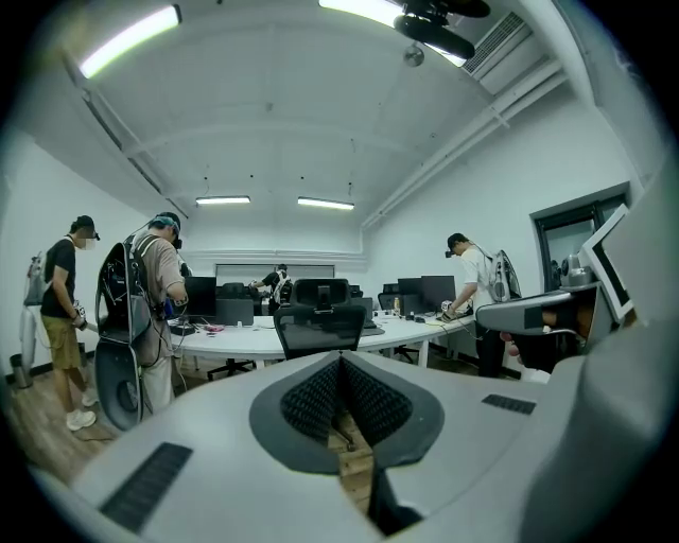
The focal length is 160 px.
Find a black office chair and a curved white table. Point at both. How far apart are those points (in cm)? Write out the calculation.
Black office chair: at (319, 321), depth ≈ 81.7 cm
Curved white table: at (239, 343), depth ≈ 89.0 cm
Offset across the image ≈ 58.0 cm
Depth offset = 89.0 − 81.7 = 7.3 cm
Distance = √(offset across the image² + depth offset²) = √(58.0² + 7.3²) = 58.5 cm
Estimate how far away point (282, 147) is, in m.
2.267
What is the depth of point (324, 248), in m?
4.506
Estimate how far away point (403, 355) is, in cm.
220.6
